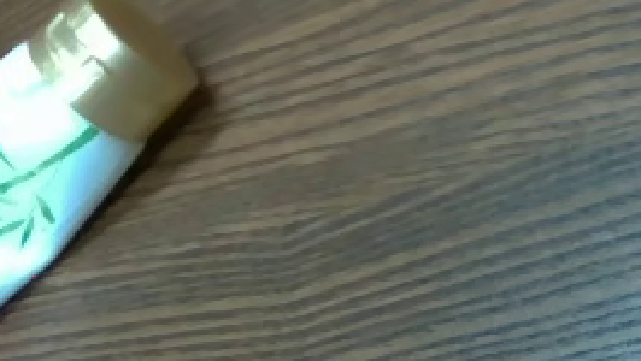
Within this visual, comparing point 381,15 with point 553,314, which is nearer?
point 553,314

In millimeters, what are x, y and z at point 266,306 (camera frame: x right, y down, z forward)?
(-14, 33, 213)

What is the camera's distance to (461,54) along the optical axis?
0.216 meters

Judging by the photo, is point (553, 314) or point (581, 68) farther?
point (581, 68)

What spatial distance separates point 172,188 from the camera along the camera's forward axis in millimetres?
252

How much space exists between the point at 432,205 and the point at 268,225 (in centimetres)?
5.0

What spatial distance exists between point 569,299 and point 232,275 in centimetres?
9.4

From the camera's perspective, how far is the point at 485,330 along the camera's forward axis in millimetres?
179

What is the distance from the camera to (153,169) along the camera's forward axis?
0.261 meters

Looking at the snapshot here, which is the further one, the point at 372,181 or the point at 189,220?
the point at 189,220

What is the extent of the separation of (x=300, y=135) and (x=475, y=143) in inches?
2.22

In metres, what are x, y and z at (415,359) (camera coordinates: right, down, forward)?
(0.022, 0.041, 0.185)

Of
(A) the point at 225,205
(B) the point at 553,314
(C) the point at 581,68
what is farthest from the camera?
(A) the point at 225,205

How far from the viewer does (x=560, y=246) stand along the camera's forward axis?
0.584ft

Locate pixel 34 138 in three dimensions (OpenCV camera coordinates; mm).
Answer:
(-86, -13, 236)

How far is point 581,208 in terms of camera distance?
17.9 centimetres

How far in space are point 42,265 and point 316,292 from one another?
105 mm

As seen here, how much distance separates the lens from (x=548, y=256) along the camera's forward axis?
17.8 cm

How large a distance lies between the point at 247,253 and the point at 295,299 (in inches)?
0.90

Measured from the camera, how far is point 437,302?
188 mm

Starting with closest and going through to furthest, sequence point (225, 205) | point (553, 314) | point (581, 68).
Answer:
point (553, 314) < point (581, 68) < point (225, 205)

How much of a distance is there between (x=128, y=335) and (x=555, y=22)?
0.150 m

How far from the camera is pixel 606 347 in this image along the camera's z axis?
0.538 ft
